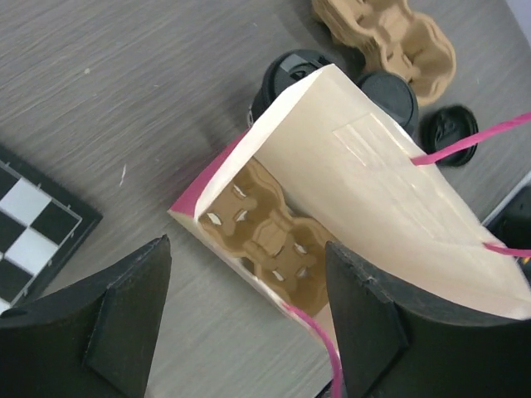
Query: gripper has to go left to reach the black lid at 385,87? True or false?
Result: False.
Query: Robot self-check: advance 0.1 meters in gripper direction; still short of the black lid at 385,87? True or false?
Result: True.
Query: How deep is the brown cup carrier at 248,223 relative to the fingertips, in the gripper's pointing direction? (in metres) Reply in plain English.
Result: Projected onto the approach axis, the distance from the fingertips to the brown cup carrier at 248,223 comes to 0.172 meters.
